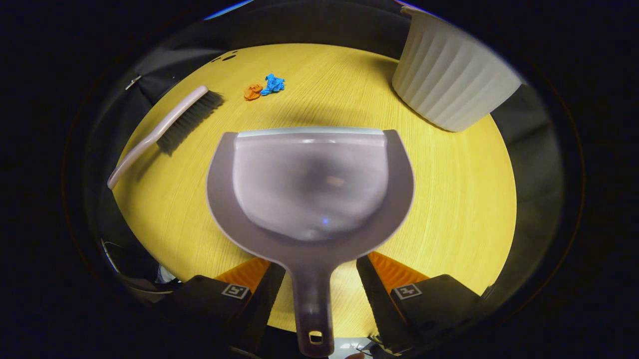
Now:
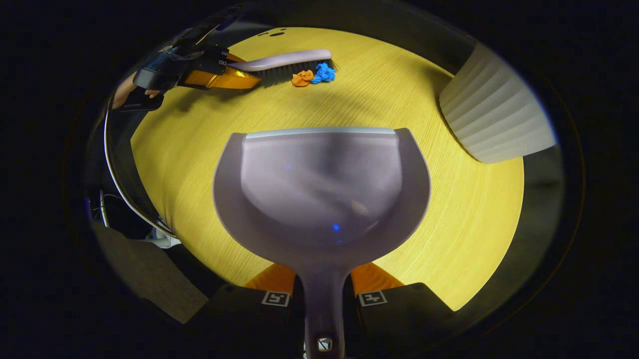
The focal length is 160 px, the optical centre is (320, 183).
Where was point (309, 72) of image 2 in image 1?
[258, 84]
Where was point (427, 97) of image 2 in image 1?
[380, 86]
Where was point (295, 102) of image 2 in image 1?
[252, 118]
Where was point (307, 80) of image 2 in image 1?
[257, 91]
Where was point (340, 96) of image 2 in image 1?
[295, 103]
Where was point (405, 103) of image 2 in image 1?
[359, 95]
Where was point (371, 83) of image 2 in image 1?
[322, 84]
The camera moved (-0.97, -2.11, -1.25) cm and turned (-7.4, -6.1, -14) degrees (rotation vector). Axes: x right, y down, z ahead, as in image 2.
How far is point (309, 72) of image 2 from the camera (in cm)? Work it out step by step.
In image 1: (258, 84)
Lens distortion: too large to triangulate
Estimated depth ≈ 21.0 cm
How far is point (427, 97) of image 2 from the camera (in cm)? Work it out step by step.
In image 1: (380, 86)
Lens distortion: too large to triangulate
Estimated depth ≈ 21.2 cm
